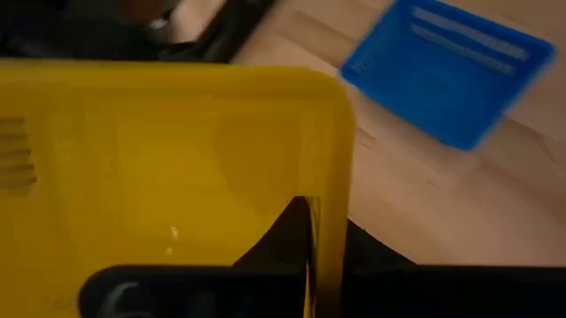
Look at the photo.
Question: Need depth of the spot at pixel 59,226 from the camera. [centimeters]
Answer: Close to 14.6 cm.

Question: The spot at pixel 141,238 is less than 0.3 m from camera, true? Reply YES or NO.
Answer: YES

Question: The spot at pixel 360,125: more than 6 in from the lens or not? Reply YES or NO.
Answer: YES

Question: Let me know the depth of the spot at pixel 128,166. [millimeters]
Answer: Somewhere near 147 mm.

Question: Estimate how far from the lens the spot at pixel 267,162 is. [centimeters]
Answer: Maybe 15.2 cm.

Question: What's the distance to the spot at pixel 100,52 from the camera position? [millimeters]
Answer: Depth: 308 mm.

